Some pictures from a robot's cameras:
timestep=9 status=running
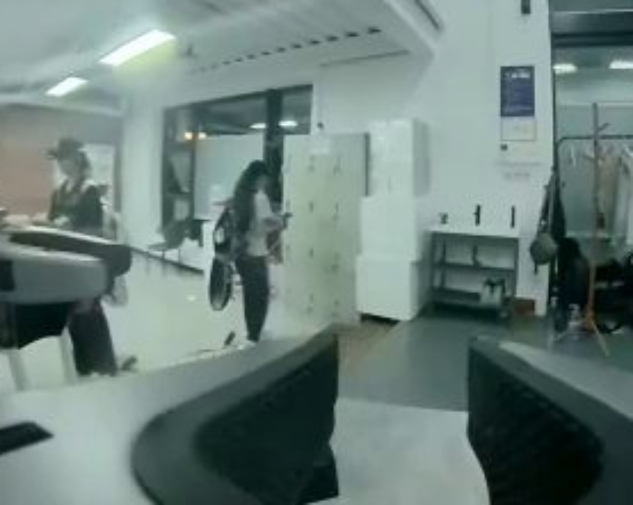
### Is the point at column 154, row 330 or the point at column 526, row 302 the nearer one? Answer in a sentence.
It's the point at column 526, row 302.

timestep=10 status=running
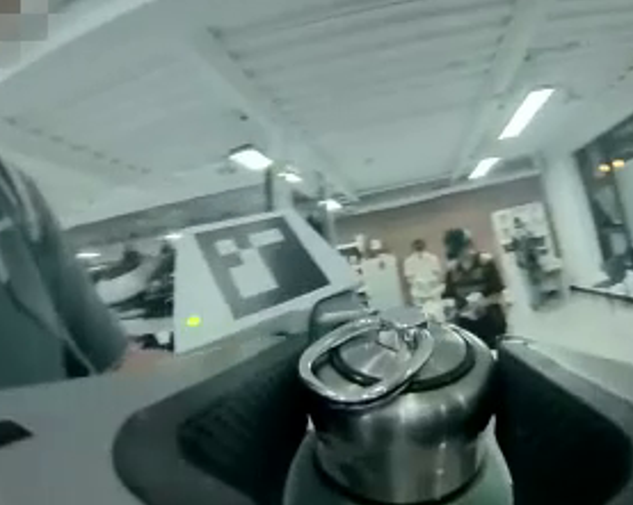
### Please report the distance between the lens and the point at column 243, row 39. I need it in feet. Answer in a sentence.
That's 6.1 ft.

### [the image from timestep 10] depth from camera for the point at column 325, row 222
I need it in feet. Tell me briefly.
Somewhere near 5.6 ft.

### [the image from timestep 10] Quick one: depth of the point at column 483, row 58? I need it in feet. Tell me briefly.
Looks like 7.2 ft.

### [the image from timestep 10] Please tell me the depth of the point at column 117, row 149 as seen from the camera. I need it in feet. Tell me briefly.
Estimated at 10.6 ft.

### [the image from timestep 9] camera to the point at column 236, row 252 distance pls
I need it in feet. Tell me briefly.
Maybe 9.5 ft.

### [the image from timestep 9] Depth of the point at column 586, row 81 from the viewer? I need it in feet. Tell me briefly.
Maybe 7.1 ft.

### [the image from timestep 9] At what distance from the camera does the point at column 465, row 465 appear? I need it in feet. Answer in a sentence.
The point at column 465, row 465 sits about 1.6 ft away.

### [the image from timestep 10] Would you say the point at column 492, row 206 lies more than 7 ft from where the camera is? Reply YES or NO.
YES

